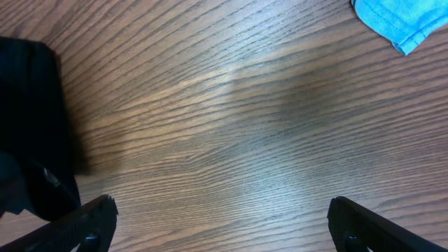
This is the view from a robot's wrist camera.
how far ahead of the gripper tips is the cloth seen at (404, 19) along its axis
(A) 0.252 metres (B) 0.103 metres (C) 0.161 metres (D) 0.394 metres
B
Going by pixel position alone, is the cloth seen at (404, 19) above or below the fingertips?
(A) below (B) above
B
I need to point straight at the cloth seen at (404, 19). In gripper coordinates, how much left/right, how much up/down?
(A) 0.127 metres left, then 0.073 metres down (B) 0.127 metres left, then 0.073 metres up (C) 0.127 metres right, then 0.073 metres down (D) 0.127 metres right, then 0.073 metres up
D
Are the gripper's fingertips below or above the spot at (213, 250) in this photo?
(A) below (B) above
B
